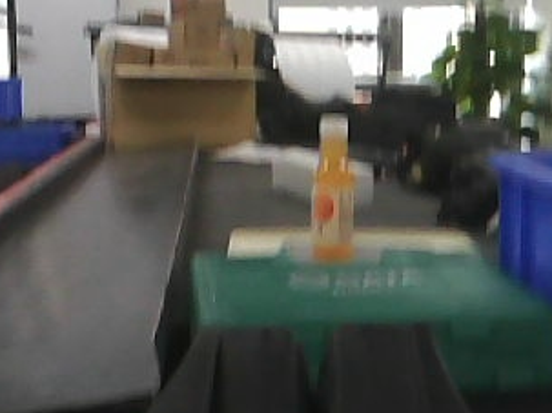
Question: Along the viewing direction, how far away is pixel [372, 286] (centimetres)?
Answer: 90.8 centimetres

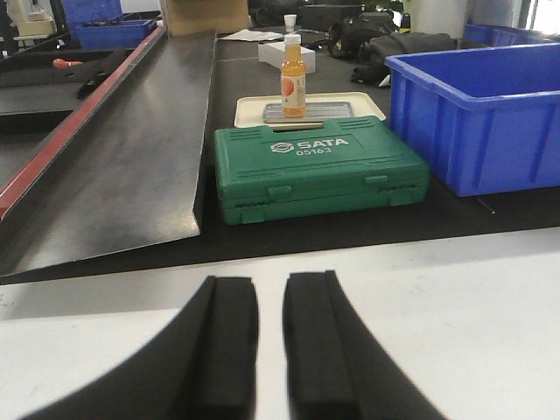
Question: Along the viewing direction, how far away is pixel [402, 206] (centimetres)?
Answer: 72.5 centimetres

